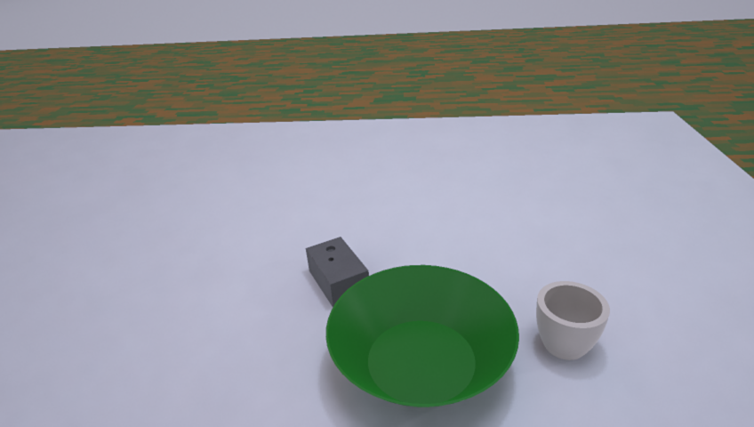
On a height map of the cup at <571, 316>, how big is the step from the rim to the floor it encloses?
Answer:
approximately 40 mm
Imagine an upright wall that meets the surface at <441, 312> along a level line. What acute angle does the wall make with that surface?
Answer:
approximately 37°
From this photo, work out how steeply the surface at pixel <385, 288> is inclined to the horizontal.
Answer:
approximately 55°
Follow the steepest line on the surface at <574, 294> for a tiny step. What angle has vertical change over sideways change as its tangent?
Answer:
approximately 87°
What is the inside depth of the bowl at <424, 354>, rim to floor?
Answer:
approximately 37 mm
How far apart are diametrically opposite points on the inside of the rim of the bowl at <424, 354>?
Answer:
approximately 133 mm
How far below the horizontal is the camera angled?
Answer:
approximately 32°
